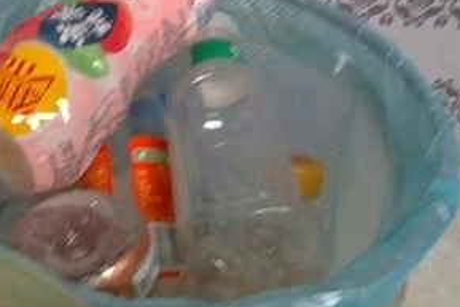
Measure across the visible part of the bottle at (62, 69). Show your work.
Physical size ≈ 6.4 cm
Edges: (14, 28), (120, 119)
Size in the image = sqrt((120 - 14)^2 + (119 - 28)^2) = 140 px
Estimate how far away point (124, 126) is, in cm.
35.0
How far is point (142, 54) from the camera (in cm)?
30.9
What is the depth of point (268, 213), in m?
0.279
